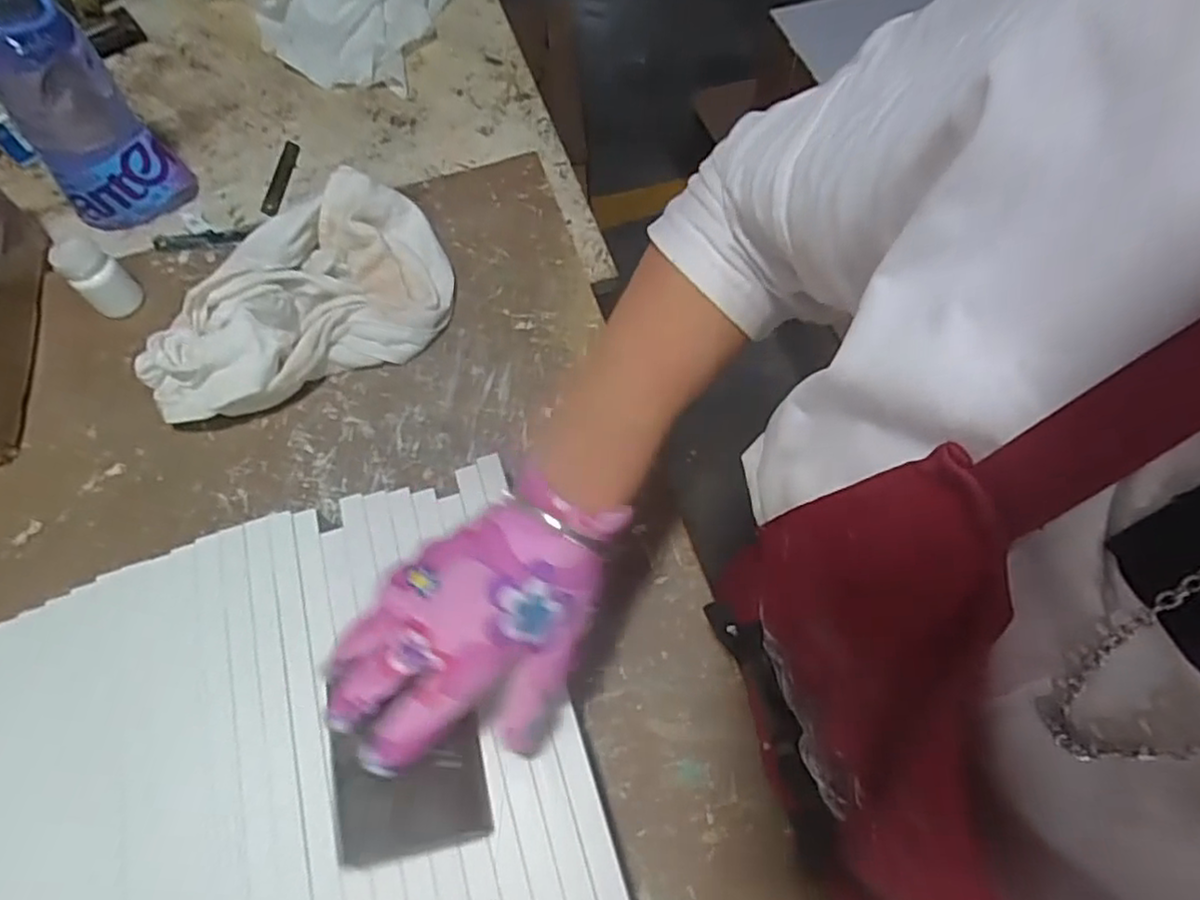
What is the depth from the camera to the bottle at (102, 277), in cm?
55.7
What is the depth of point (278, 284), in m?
0.503
